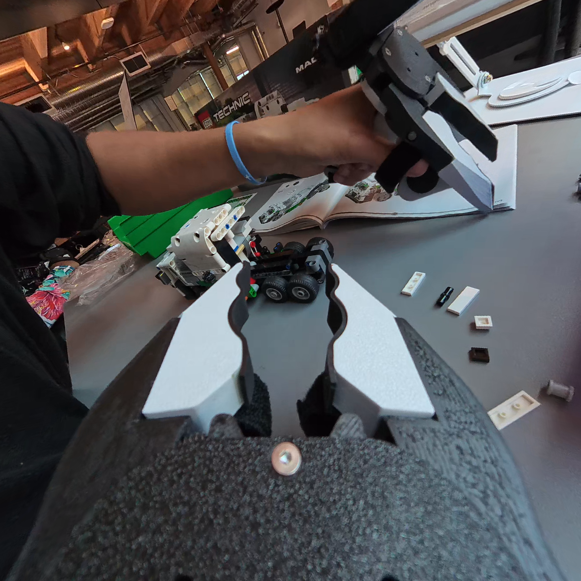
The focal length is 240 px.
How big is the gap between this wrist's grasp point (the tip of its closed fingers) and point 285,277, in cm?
10.9

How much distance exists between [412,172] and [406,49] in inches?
3.52

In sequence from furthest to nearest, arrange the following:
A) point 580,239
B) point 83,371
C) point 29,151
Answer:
point 83,371 > point 29,151 > point 580,239

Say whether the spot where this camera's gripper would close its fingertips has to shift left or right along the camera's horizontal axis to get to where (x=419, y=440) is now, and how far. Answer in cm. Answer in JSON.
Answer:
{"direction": "right", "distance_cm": 3.1}

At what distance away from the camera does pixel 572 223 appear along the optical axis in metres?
0.18

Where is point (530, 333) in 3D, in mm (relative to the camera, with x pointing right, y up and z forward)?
(139, -25, 141)

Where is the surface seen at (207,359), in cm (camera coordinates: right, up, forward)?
(-2.6, -2.2, 7.6)

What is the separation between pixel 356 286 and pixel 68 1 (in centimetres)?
514.1

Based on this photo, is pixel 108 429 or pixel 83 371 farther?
pixel 83 371

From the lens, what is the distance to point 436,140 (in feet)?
0.59

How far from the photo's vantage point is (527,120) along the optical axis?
0.953ft

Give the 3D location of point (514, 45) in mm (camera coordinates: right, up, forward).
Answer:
(801, 874, 871)

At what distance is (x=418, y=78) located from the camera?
0.18 m

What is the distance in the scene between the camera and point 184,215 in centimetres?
59.2

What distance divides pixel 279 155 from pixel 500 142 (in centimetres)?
25.9

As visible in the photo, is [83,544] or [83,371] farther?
[83,371]

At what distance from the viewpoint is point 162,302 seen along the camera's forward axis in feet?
1.29

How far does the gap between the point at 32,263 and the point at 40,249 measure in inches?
36.62

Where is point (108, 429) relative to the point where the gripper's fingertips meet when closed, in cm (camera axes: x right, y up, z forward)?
(-4.3, -4.8, -9.4)

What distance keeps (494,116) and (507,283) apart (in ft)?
0.98

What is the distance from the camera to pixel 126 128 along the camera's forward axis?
3.768 feet

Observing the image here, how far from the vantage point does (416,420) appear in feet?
0.20

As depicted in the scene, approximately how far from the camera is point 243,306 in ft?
0.34

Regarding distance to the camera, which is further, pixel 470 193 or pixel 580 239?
pixel 470 193

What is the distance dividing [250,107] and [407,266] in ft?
1.46

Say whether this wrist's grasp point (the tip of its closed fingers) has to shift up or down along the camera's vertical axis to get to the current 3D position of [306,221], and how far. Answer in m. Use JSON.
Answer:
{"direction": "up", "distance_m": 0.078}

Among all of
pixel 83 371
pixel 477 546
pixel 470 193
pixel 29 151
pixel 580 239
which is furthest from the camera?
pixel 83 371
